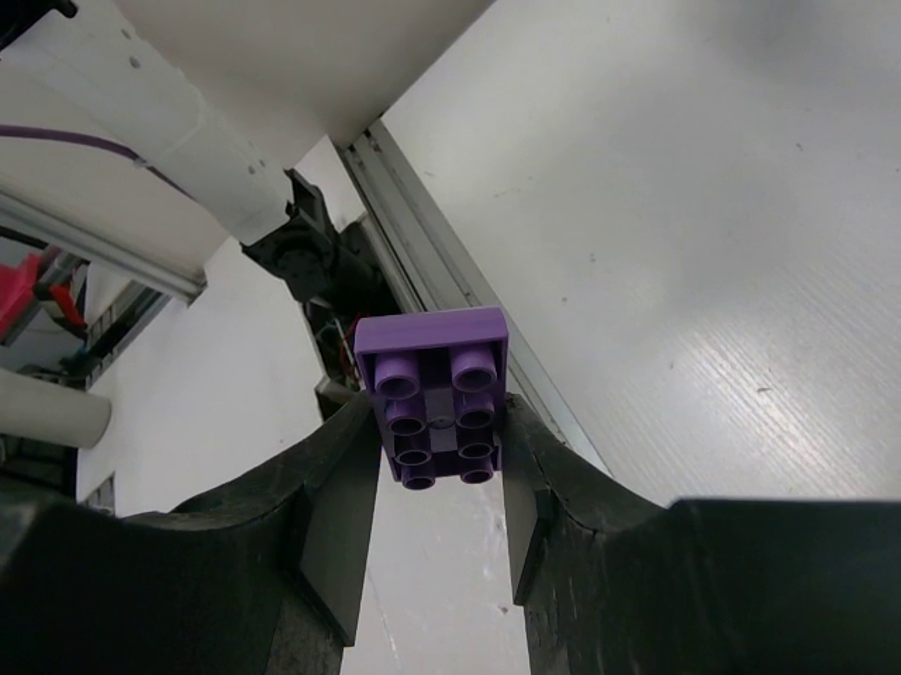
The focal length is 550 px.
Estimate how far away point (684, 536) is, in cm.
3.5
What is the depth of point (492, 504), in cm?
40.7
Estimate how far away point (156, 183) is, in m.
0.70
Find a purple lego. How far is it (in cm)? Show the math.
Position in the image: (432, 369)
Opposite edges: (373, 406), (504, 393)
Apparent size = √((504 - 373)² + (406 - 393)²) = 132 px
Actual size ≈ 3.0 cm
Depth = focal length × actual size / apparent size = 550 × 3.0 / 132 = 12.5 cm
